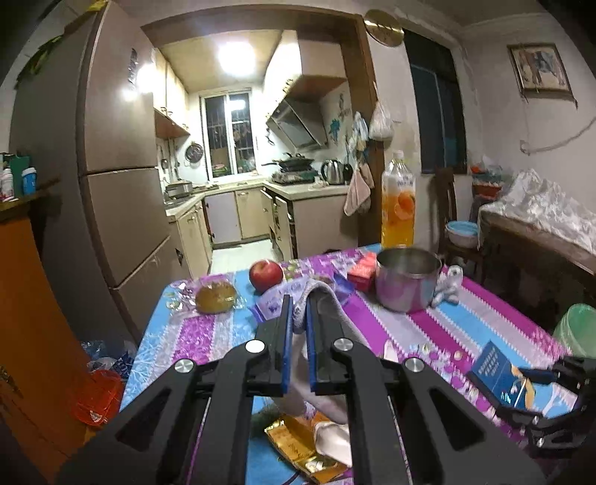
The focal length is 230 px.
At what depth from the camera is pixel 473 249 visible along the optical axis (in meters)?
1.23

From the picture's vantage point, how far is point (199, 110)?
266.2cm

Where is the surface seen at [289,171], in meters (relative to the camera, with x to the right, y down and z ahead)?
(-0.104, -0.746, 2.187)

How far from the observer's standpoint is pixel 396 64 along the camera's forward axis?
3.685ft

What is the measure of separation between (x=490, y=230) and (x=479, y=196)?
115.5cm

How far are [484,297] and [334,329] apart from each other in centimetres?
51.1

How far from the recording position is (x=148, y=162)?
78.8 centimetres

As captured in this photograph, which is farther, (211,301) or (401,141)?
(401,141)

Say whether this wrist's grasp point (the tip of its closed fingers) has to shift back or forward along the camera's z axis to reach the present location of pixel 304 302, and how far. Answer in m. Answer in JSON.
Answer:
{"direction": "back", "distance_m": 0.018}

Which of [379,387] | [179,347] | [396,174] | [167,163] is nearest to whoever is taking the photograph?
[379,387]

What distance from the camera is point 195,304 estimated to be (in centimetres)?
46.6

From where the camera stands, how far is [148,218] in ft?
2.56

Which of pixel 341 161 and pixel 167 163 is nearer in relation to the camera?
pixel 341 161

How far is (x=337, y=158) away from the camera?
1.92 metres

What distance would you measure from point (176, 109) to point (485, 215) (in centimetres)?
287.3

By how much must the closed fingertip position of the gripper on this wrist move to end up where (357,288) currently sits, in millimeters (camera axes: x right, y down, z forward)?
(127, 59, 360)

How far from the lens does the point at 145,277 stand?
2.247 ft

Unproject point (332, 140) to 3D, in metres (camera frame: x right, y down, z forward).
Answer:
(0.297, -0.971, 1.930)

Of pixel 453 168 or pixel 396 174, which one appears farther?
pixel 453 168

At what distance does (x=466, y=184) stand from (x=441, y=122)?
61.4cm

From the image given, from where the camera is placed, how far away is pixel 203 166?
2.94 metres

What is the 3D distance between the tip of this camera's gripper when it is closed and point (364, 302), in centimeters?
35.8

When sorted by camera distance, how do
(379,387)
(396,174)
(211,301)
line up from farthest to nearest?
(396,174), (211,301), (379,387)

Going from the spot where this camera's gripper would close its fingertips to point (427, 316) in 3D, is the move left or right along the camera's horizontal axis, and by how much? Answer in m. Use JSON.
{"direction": "right", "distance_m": 0.245}

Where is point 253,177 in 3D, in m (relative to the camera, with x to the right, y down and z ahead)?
(-0.685, -1.015, 3.206)

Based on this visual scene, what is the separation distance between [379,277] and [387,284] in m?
0.03

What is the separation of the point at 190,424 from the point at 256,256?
2.63m
